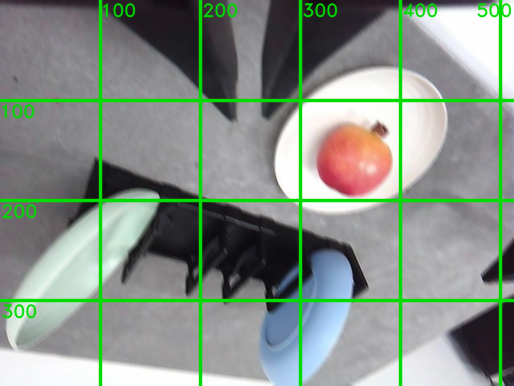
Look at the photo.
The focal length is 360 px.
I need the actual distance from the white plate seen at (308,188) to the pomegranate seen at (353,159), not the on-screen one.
~4.1 inches.

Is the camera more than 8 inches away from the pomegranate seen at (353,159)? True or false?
True.

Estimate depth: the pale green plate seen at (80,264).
~16.9 inches.

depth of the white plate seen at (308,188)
~18.6 inches.

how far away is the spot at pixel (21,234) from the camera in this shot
~18.7 inches.

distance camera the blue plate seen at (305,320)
~17.5 inches.

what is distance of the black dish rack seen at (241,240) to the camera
~20.6 inches.

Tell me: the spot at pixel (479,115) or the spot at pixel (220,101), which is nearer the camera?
The spot at pixel (220,101).

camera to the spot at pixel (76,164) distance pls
~16.2 inches.

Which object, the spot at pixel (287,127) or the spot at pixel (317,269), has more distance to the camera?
The spot at pixel (317,269).

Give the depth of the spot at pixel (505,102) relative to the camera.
~16.9 inches.

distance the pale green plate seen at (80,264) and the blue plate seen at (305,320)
~10.9 inches.

